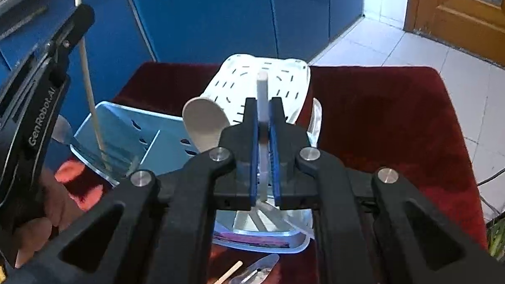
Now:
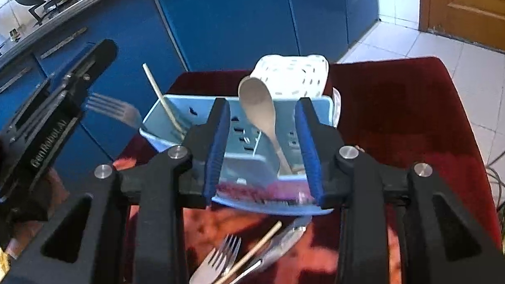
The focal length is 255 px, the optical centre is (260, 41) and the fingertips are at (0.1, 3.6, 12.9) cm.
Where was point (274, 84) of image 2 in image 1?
[241, 91]
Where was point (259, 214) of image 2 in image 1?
[217, 247]
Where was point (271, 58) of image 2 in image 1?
[240, 59]
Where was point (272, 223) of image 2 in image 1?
[232, 261]
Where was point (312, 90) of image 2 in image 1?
[289, 104]
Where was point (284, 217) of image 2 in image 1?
[245, 255]
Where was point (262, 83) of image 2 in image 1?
[215, 102]
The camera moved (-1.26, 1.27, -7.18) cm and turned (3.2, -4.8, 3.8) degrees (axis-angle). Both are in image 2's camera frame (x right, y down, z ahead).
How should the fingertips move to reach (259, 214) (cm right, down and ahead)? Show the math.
Match in image 1: (217, 247)
Lens distortion: too large to triangulate
Estimated depth ≈ 25.7 cm
Right of the camera ≈ -0.2 cm
Down from the camera ≈ 21.0 cm
Offset = (right, down, depth) - fingertips = (-0.2, 21.0, 25.7) - (0.1, 3.6, 12.9) = (-0.3, 17.4, 12.8) cm
Between the fingers? no
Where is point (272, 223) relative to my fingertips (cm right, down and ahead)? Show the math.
Match in image 1: (232, 261)
Lens distortion: too large to triangulate
Estimated depth ≈ 24.2 cm
Right of the camera ≈ 1.3 cm
Down from the camera ≈ 21.3 cm
Offset = (right, down, depth) - fingertips = (1.3, 21.3, 24.2) - (0.1, 3.6, 12.9) = (1.2, 17.7, 11.3) cm
Between the fingers? no
